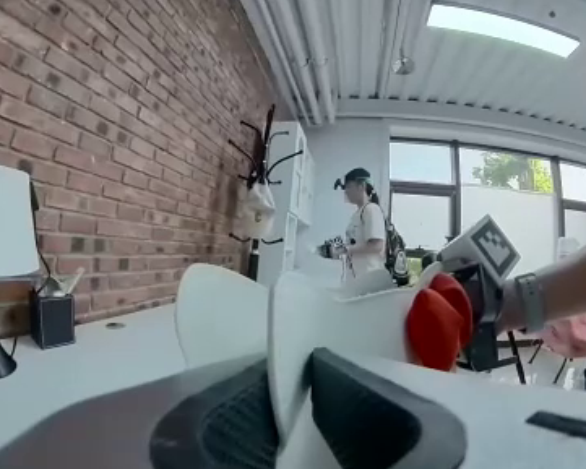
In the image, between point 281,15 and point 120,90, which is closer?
point 120,90

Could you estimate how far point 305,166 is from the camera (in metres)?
2.092

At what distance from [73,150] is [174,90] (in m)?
0.519

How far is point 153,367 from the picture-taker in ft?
1.507

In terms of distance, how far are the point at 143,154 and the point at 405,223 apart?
2873 millimetres

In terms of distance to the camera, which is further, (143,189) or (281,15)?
(281,15)

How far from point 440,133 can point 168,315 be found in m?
3.385

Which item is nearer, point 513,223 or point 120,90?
point 120,90

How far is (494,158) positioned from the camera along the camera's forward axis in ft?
8.833

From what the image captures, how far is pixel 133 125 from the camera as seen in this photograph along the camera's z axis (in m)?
0.717

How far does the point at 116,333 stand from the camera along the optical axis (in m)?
0.573

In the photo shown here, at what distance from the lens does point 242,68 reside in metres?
1.397

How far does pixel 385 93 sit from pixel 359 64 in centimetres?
57.9

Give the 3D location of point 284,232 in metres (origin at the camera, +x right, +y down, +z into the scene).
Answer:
(-0.053, -0.010, 1.594)

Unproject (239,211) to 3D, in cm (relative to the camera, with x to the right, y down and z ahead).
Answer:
(-35.5, -15.1, 160.1)

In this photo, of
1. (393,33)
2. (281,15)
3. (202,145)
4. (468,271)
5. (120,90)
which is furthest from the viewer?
(393,33)

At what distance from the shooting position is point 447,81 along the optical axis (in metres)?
2.142

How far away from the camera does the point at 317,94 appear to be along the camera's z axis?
2.348m

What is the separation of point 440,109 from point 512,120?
0.998 m

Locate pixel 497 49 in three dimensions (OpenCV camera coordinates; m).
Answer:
(1.857, -1.686, 1.502)

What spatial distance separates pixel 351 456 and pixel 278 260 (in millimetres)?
1512

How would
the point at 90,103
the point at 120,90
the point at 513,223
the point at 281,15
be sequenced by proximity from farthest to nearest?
the point at 513,223, the point at 281,15, the point at 120,90, the point at 90,103

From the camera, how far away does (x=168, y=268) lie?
97.0 centimetres
